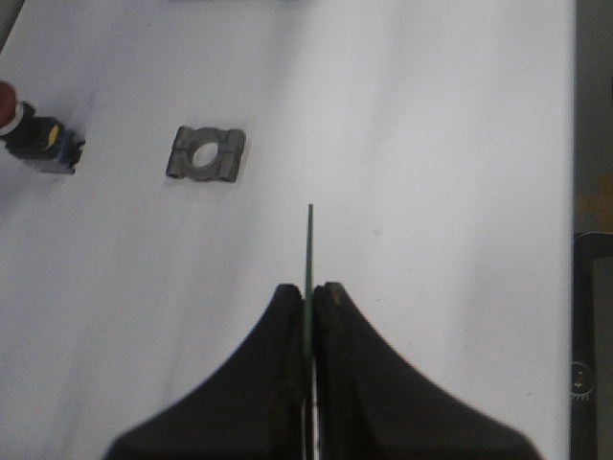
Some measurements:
Check: the surface at (489, 152) nearer than 14 centimeters to camera?

No

The surface at (346, 111) is further than the surface at (334, 295) by how much?

~22.6 centimeters

What is the distance between the camera and the surface at (510, 354)?

~25.9 centimeters

Between the surface at (334, 295) and the surface at (489, 152), what's the distance?

~22.7 centimeters

The surface at (346, 111) is how far from the surface at (374, 42)?

~6.1 centimeters

